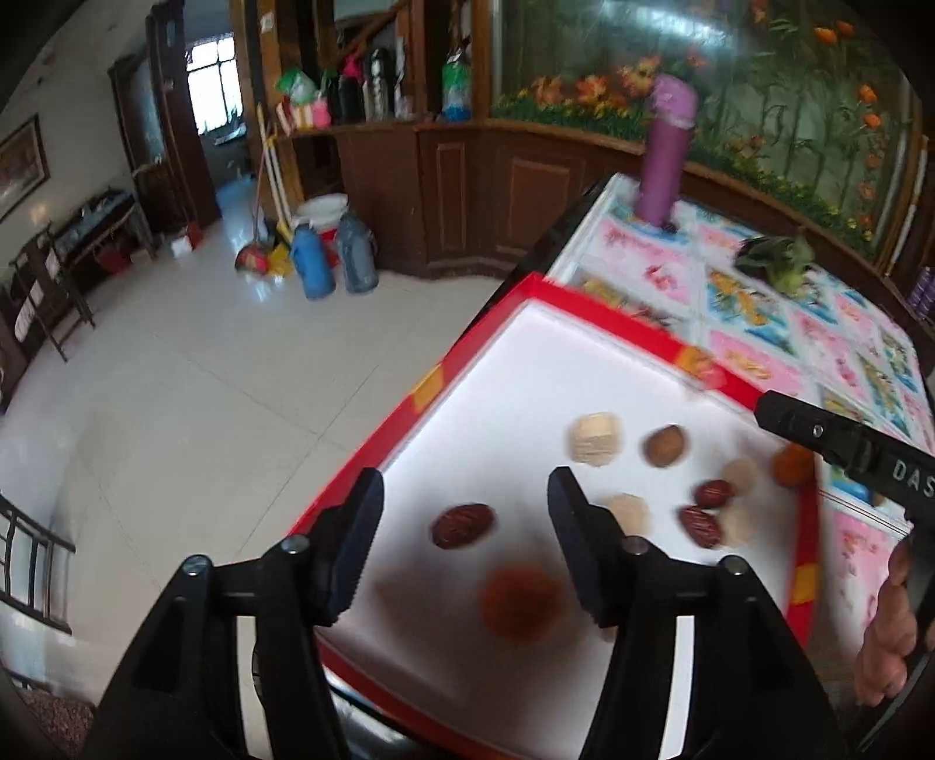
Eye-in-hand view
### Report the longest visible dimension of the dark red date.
3.1 centimetres

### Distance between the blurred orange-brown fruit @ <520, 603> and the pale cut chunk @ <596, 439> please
8.8 centimetres

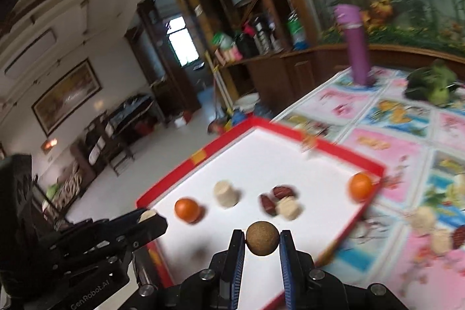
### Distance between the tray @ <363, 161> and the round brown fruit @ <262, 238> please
16.6 centimetres

